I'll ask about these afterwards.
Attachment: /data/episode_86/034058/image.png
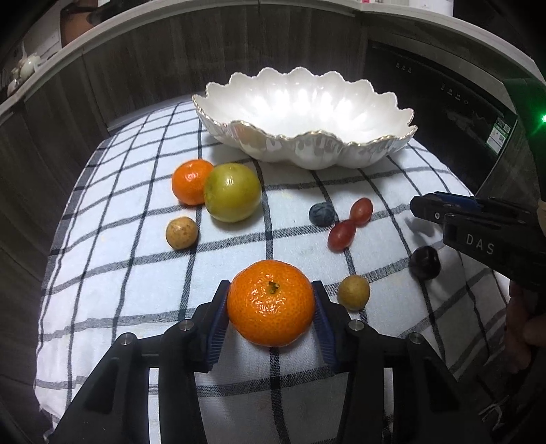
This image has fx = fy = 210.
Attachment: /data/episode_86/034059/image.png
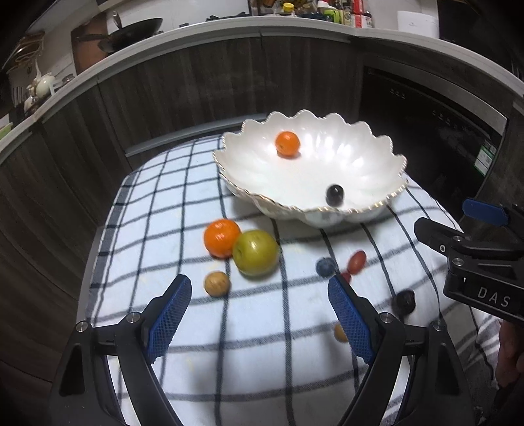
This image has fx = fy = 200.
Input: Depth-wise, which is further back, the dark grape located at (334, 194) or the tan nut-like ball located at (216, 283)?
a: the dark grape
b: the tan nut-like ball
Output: a
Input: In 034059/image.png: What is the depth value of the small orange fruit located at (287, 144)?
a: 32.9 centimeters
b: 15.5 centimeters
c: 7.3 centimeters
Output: a
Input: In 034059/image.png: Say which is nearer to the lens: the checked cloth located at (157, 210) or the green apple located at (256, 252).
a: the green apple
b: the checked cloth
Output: a
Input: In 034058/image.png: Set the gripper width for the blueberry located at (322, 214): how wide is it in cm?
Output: 2.3 centimeters
